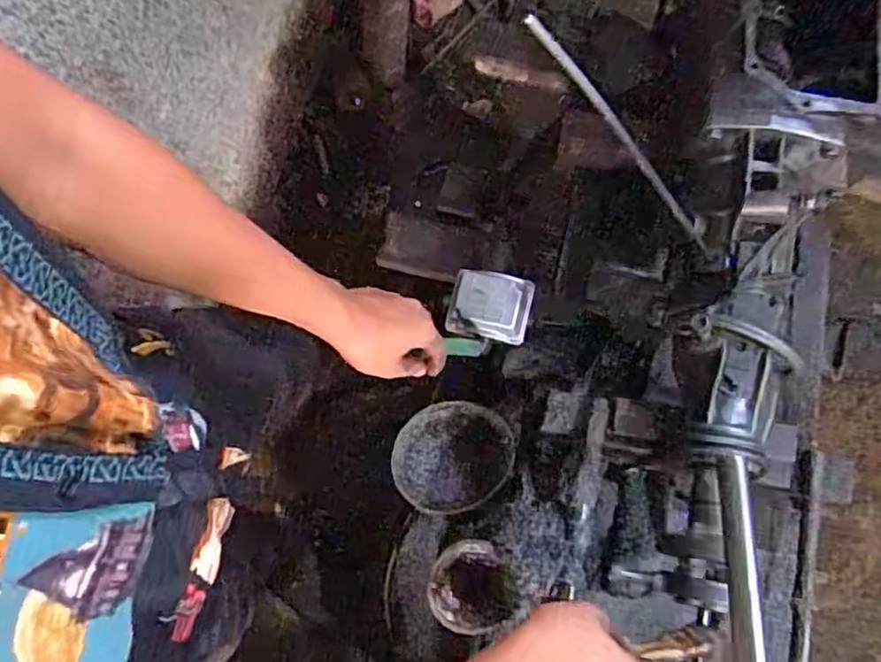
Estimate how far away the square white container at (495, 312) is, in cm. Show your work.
Endpoints: (450, 297), (530, 314)
True size ≈ 8.8 cm
Size in the image = √((530 - 450)² + (314 - 297)²) = 82 px
Focal length ≈ 660 px
Distance = focal length · true size / size in the image = 660 · 8.8 / 82 = 70.8 cm
